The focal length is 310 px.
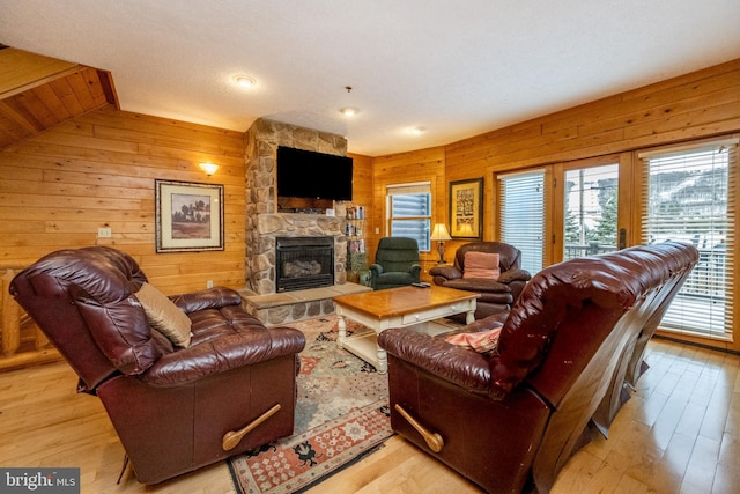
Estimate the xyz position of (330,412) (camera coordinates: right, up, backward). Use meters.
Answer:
(-0.25, -1.04, -1.96)

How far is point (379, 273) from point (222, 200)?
2.49 meters

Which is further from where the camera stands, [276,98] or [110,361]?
[276,98]

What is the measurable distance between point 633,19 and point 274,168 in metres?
3.80

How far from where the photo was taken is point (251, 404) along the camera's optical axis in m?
1.49

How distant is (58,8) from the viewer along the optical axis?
204cm

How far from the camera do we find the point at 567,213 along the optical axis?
4.05 metres

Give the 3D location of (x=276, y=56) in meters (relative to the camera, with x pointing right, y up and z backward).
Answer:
(-0.78, 1.60, -2.62)

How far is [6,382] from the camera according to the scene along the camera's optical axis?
7.72 ft

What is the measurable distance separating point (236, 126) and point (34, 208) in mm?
2369

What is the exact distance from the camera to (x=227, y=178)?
448 cm

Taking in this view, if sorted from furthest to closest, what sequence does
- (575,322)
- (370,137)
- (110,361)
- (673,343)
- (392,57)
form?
(370,137), (673,343), (392,57), (110,361), (575,322)

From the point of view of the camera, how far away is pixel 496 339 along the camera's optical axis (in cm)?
142

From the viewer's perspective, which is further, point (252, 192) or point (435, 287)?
point (252, 192)

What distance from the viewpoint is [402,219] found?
19.9 feet

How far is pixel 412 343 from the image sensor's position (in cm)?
151

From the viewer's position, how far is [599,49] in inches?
102

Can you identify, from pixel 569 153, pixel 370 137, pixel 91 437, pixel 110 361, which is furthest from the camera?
pixel 370 137

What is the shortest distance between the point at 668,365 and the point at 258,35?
427cm

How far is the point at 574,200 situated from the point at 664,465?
10.5ft

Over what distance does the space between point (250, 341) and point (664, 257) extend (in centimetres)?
182

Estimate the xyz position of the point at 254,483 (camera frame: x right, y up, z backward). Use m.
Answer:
(-0.52, -1.06, -1.41)

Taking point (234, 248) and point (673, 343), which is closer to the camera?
point (673, 343)
